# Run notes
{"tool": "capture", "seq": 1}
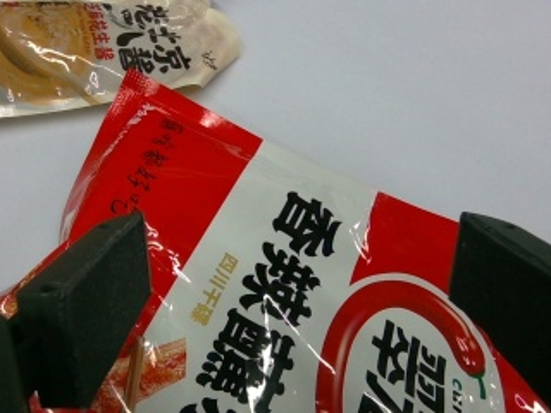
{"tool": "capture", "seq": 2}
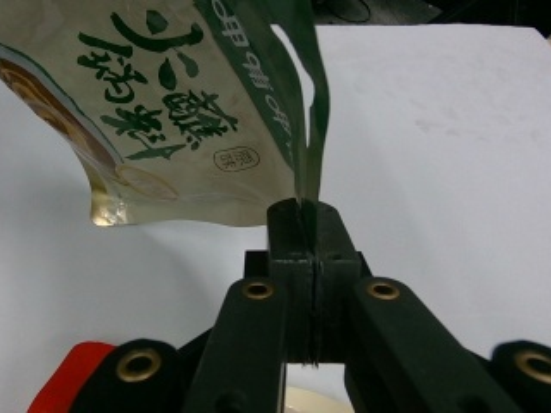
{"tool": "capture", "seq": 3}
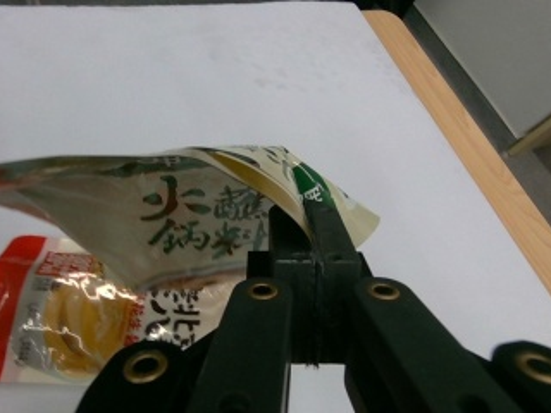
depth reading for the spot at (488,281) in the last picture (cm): 33.6
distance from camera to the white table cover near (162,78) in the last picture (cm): 34.9
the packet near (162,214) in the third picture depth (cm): 13.6
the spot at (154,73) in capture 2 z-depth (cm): 12.6
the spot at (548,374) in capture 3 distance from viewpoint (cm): 5.6
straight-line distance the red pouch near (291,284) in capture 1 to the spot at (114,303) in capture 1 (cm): 7.3
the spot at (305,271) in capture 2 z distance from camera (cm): 8.3
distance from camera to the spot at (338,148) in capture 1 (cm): 18.7
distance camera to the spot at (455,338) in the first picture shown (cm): 13.9
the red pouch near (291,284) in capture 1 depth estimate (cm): 13.8
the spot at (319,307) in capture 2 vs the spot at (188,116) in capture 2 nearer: spot at (319,307) in capture 2
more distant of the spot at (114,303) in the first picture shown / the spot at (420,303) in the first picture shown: spot at (420,303) in the first picture shown
